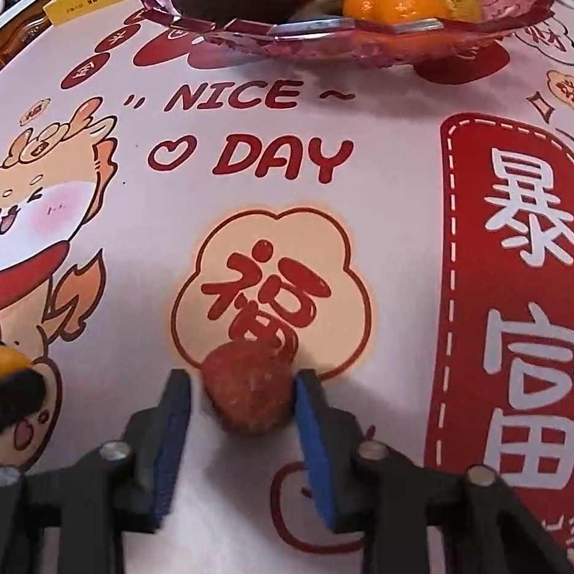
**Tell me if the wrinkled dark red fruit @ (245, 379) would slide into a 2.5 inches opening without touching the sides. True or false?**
true

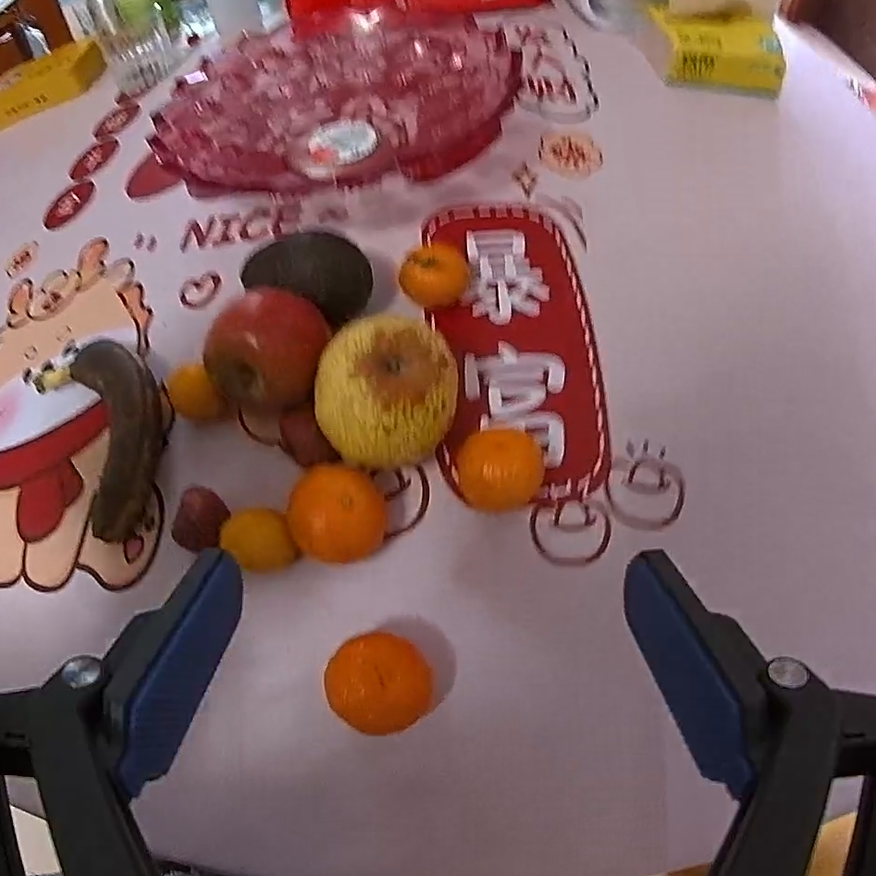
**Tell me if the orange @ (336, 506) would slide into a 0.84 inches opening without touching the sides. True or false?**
false

